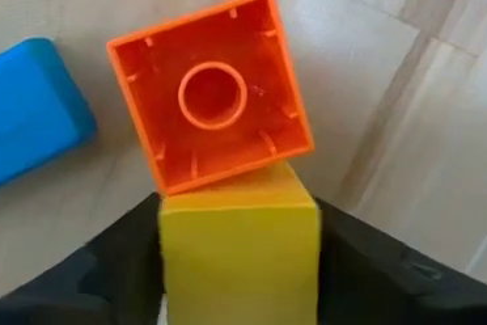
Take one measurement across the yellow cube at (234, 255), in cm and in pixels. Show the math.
Actual size ≈ 2.9 cm
Endpoints: (163, 261), (319, 248)
Apparent size = √((319 − 163)² + (261 − 248)²) = 157 px
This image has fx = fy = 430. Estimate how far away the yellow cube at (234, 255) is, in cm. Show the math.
Depth = focal length × actual size / apparent size = 430 × 2.9 / 157 = 7.9 cm
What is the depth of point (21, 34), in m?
0.10
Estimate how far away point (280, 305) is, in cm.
8.1
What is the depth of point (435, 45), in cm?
9.9
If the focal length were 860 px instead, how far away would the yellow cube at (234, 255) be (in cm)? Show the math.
Depth = focal length × actual size / apparent size = 860 × 2.9 / 157 = 15.9 cm
